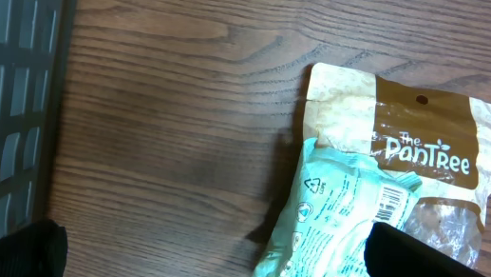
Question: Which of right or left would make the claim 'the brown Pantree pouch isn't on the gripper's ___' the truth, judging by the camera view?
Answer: left

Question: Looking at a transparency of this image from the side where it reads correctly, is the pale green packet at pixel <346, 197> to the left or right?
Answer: right

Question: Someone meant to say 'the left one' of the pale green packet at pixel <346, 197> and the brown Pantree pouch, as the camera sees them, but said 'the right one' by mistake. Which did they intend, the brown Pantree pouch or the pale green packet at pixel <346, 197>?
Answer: the pale green packet

